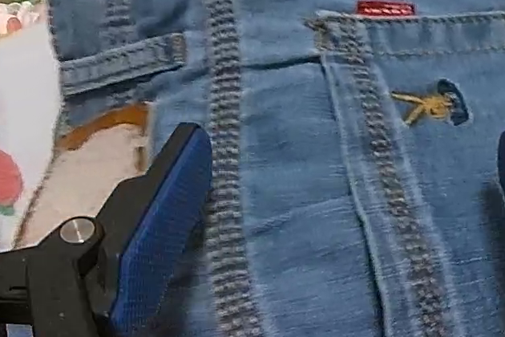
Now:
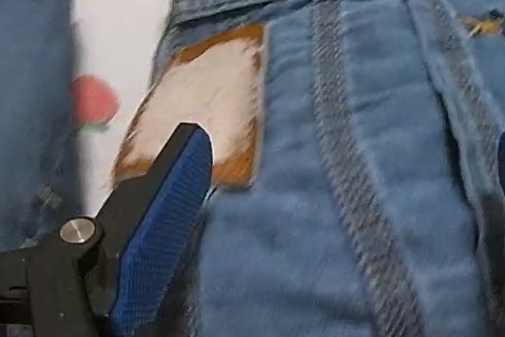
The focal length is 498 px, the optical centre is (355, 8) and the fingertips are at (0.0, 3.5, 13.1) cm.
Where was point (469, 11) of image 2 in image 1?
[408, 85]
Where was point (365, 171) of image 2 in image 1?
[259, 328]
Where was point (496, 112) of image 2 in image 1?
[437, 241]
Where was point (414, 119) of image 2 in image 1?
[328, 251]
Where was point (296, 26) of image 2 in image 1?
[187, 108]
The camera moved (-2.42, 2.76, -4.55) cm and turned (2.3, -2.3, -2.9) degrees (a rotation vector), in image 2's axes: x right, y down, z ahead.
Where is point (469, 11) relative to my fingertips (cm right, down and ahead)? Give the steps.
In image 1: (408, 85)
Lens distortion: small
Corrected for the turn = (408, 85) rotated by (-2.3, 2.3, 2.9) degrees = (424, 109)
Parallax in y = 109 - 11 = 98 px
Pixels from centre = 109 - 8 = 101 px
Depth = (focal length * move down - pixels from centre * move ahead) / parallax = (498 * 2.76 - 101 * (-4.55)) / 98 = (1374.48 - (-459.55)) / 98 = 1834.03 / 98 = 18.7 cm
Right of the camera = (x - centre x) * depth / focal length = (469 - 355) * 18.7 / 498 = 4.3 cm
Down from the camera = (y - centre y) * depth / focal length = (11 - 8) * 18.7 / 498 = 0.1 cm
Offset = (right, down, depth) - fingertips = (4.3, 0.1, 18.7) - (0.0, 3.5, 13.1) = (4.3, -3.4, 5.6) cm
Between the fingers? no
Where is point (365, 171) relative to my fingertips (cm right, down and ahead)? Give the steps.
In image 1: (259, 328)
Lens distortion: too large to triangulate
Estimated depth ≈ 13.8 cm
Right of the camera ≈ 0.3 cm
Down from the camera ≈ 4.7 cm
Offset = (right, down, depth) - fingertips = (0.3, 4.7, 13.8) - (0.0, 3.5, 13.1) = (0.3, 1.2, 0.7) cm
Between the fingers? maybe
